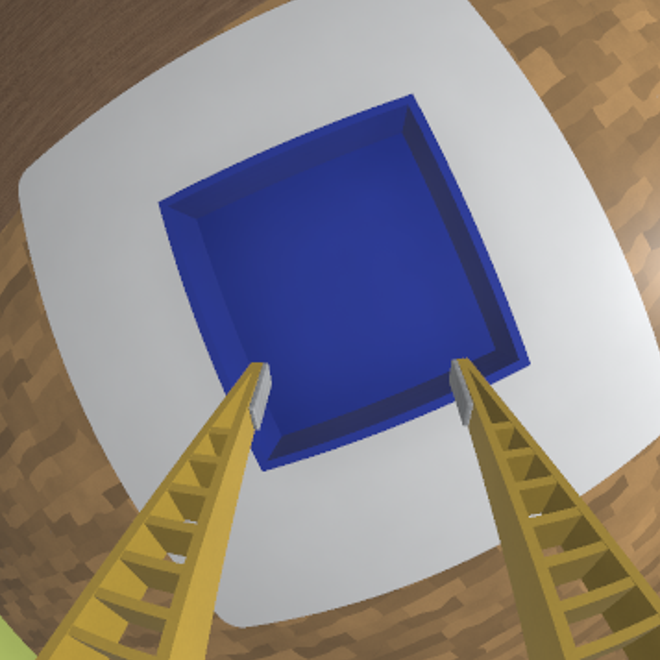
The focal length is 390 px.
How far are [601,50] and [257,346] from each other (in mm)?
316

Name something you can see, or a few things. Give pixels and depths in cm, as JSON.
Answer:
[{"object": "tray", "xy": [342, 280], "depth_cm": 21.1}]

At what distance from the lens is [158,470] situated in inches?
9.35

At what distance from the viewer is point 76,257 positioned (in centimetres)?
23.0

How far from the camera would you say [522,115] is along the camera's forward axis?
0.194 meters

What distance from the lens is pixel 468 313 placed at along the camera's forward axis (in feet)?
0.677

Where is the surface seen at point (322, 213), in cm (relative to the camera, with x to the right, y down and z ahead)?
(-0.4, -6.4, 20.9)

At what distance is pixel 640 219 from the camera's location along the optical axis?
19.3 centimetres

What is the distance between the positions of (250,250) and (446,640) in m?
0.321

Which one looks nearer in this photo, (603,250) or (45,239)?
(603,250)

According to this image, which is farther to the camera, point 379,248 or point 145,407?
point 145,407

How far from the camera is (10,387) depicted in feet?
0.819

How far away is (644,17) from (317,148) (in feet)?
1.019

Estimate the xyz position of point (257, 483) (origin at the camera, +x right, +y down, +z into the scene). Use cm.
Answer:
(-4.5, 9.6, 23.1)

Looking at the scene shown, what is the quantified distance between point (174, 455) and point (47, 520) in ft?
0.581

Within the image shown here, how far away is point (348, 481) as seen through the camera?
225mm

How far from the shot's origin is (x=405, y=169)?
20.2 centimetres
